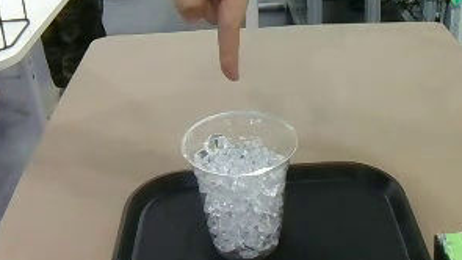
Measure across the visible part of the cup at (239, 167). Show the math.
Real span ≈ 12.4 cm
Endpoints: (239, 111), (239, 259)
Span in the image = 259 − 111 = 148 px
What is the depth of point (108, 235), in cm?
49.5
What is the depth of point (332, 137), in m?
0.641
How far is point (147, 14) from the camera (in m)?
3.437
